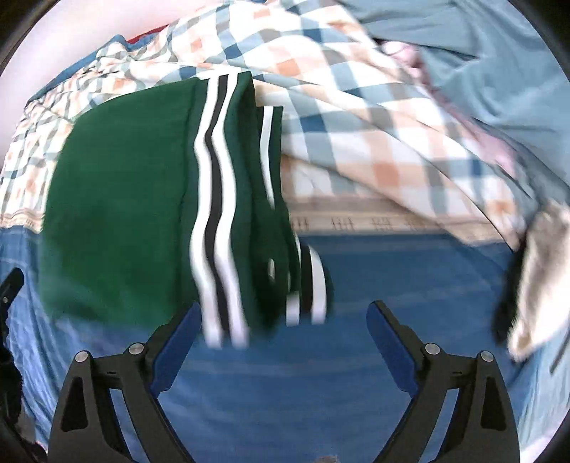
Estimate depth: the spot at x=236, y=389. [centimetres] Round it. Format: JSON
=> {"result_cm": 14}
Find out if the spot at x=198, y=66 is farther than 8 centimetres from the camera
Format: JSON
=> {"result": true}
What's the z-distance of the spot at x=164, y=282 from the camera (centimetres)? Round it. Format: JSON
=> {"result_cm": 12}
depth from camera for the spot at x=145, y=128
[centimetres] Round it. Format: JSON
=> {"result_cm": 13}
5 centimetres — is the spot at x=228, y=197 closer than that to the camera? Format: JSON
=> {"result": false}
